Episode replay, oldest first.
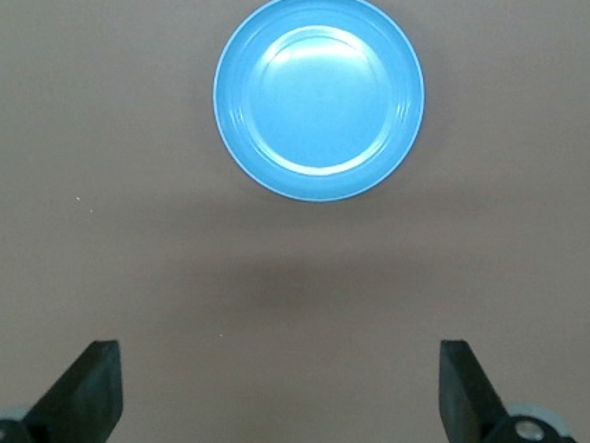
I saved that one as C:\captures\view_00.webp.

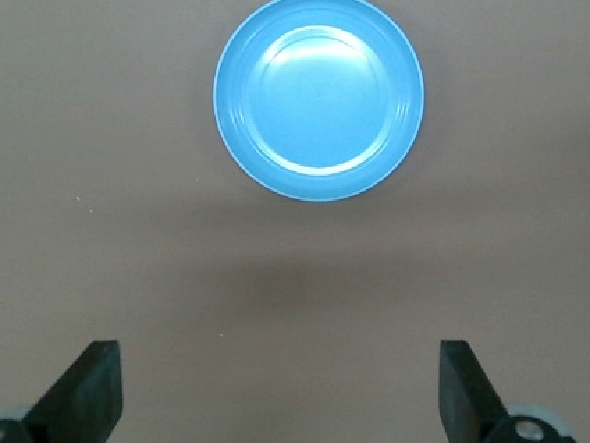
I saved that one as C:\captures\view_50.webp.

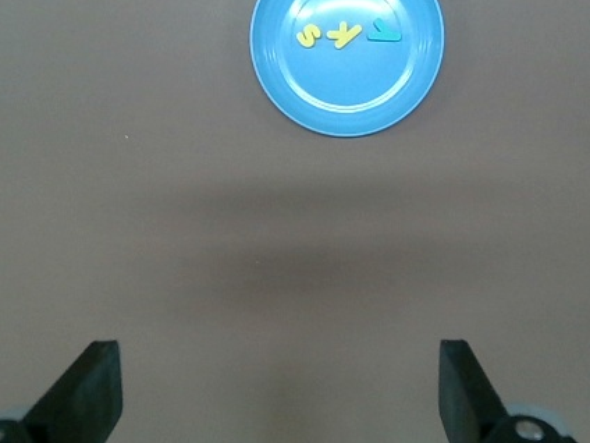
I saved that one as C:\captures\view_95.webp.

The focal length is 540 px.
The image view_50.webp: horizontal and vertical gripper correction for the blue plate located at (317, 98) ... Right: 0.01 m and up: 0.08 m.
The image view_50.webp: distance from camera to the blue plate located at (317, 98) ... 0.52 m.
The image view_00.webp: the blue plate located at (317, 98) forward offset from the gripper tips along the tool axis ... 0.37 m.
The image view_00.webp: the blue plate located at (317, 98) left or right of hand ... Right.
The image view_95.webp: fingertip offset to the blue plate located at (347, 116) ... Right: 0.04 m, up: 0.06 m and forward: 0.42 m.
